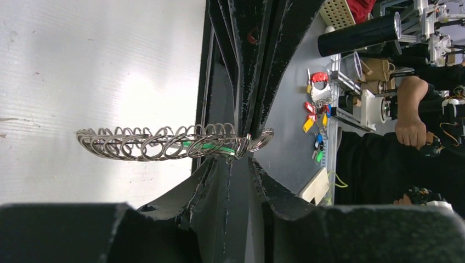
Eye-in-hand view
Report the depth value at the black cylinder at (380,30). [cm]

63 cm

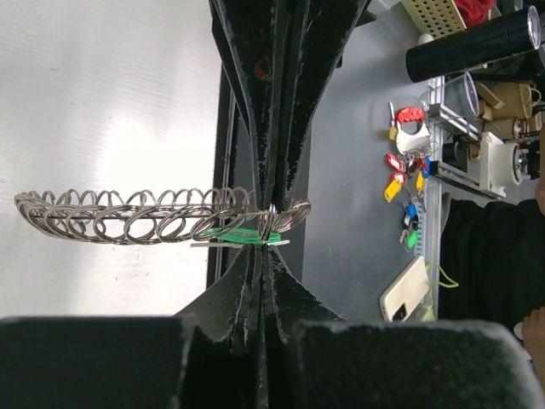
Report the depth value at the phone. [cm]

67 cm

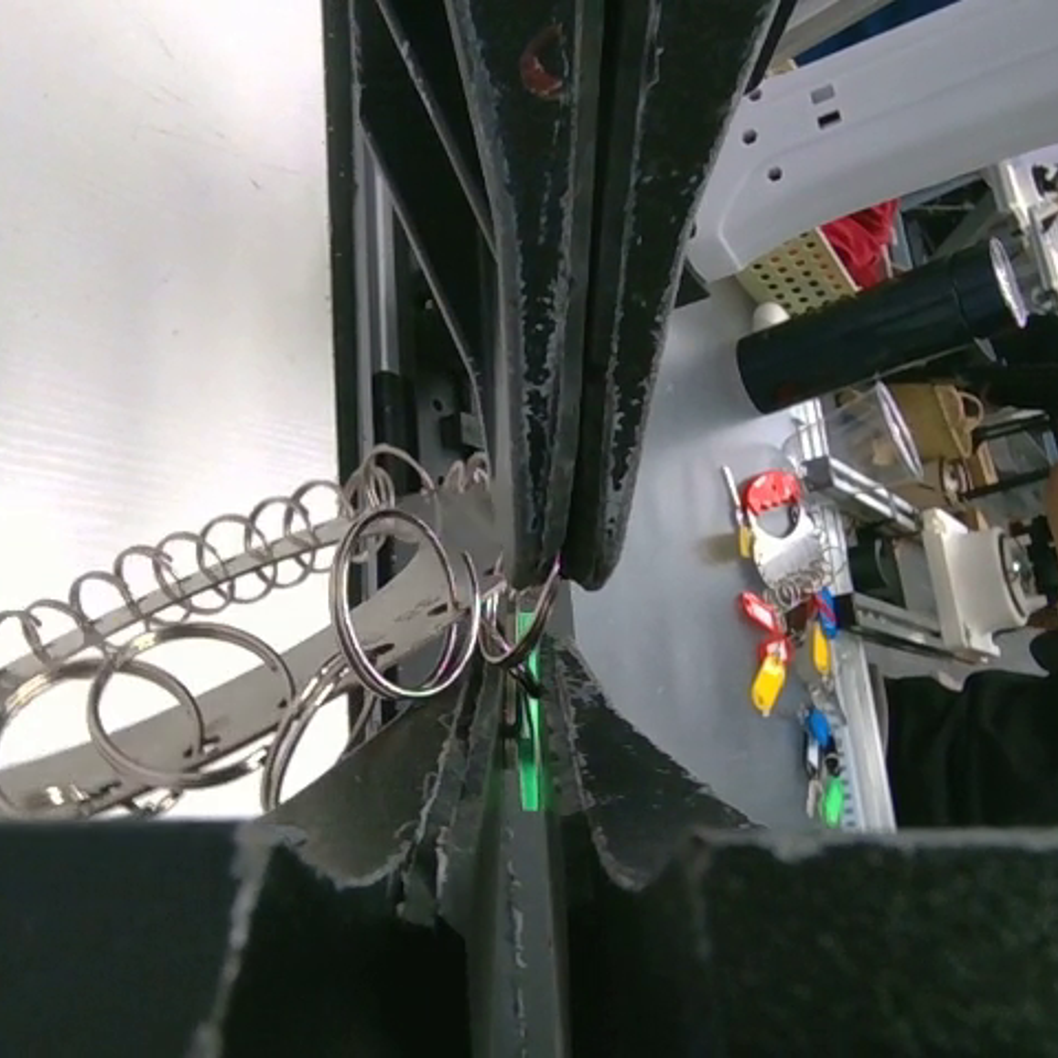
Report the depth value at the black cylinder at (948,303). [cm]

69 cm

